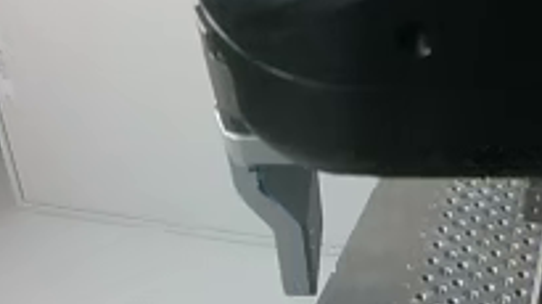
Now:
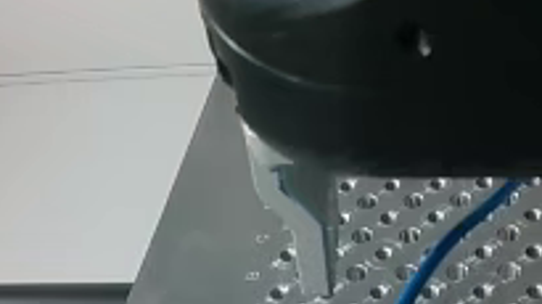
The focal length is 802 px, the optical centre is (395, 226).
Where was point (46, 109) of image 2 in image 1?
[101, 247]
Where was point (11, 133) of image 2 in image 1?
[63, 263]
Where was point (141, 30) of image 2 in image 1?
[208, 194]
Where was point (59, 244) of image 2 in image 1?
out of view
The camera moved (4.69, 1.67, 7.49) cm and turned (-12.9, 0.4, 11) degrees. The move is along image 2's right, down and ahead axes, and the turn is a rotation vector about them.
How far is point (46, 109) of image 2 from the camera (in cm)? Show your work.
Match in image 1: (101, 247)
Lens distortion: small
Without the rotation = (101, 247) rotated by (12.9, -0.4, -11) degrees = (83, 123)
Parallax in x = 83 − 46 = 37 px
Pixels from centre = 83 − 395 = -312 px
Depth = (focal length × move right − pixels from centre × move ahead) / parallax = (802 × 4.69 − (-312) × 7.49) / 37 = (3761.38 − (-2336.88)) / 37 = 6098.26 / 37 = 164.8 cm
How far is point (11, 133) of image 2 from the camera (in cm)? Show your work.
Match in image 1: (63, 263)
Lens distortion: small
Without the rotation = (63, 263) rotated by (12.9, -0.4, -11) degrees = (50, 146)
Parallax in x = 50 − 11 = 39 px
Pixels from centre = 50 − 395 = -345 px
Depth = (focal length × move right − pixels from centre × move ahead) / parallax = (802 × 4.69 − (-345) × 7.49) / 39 = (3761.38 − (-2584.05)) / 39 = 6345.43 / 39 = 162.7 cm
